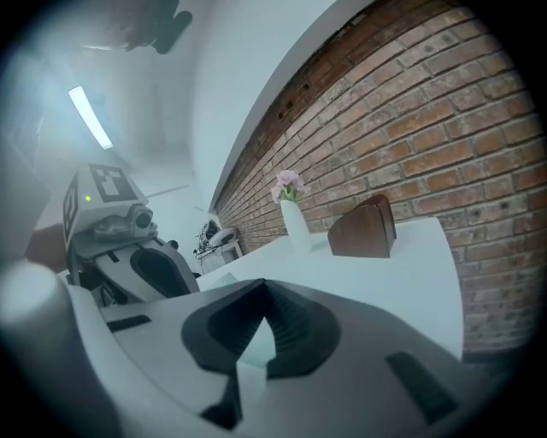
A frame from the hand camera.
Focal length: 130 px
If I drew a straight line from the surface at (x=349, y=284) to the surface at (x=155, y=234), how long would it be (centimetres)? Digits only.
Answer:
33.0
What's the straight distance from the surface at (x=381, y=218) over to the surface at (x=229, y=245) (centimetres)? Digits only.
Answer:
165.1
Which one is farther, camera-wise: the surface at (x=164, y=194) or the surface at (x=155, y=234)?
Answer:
surface at (x=164, y=194)
